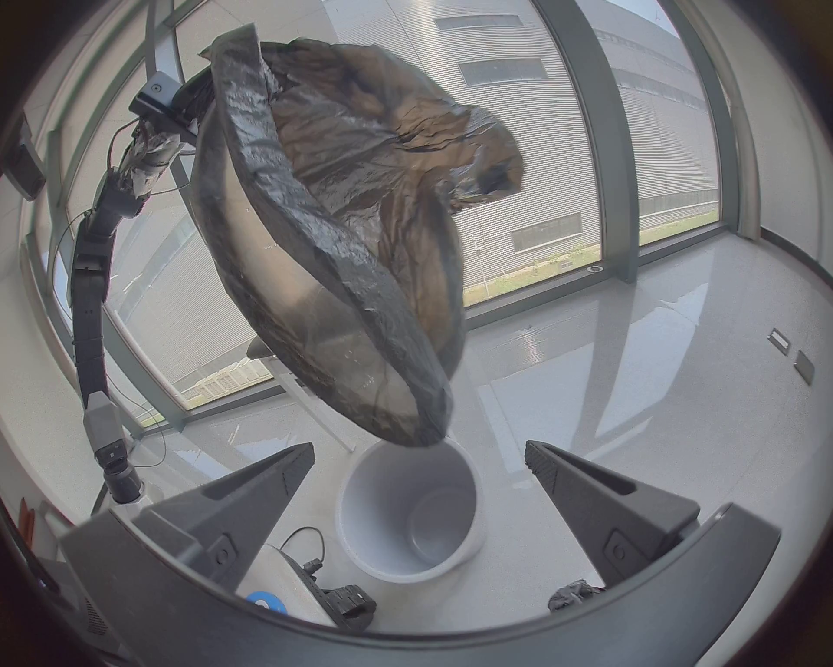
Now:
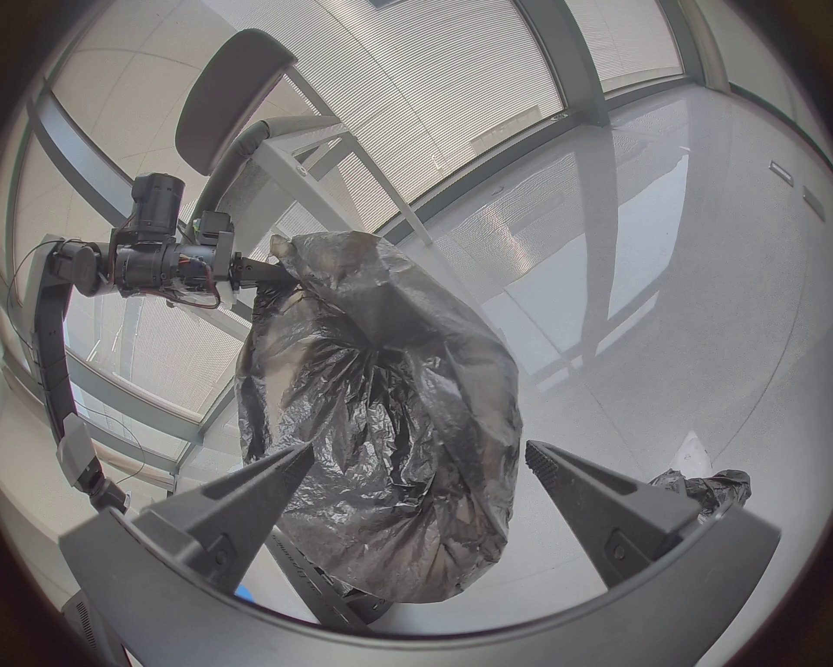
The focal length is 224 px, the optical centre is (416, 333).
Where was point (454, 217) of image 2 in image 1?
[484, 339]
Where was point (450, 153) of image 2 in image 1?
[497, 281]
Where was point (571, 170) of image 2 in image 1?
[588, 329]
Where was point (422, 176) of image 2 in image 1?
[469, 293]
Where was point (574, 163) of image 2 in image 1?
[593, 322]
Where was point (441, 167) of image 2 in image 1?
[486, 290]
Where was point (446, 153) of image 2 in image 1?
[494, 280]
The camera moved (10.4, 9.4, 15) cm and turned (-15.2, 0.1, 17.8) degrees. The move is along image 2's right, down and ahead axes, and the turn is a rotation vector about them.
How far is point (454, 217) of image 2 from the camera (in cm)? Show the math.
Match in image 1: (484, 339)
Lens distortion: too large to triangulate
Depth ~ 67.1 cm
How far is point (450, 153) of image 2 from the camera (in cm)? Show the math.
Match in image 1: (497, 281)
Lens distortion: too large to triangulate
Depth ~ 66.2 cm
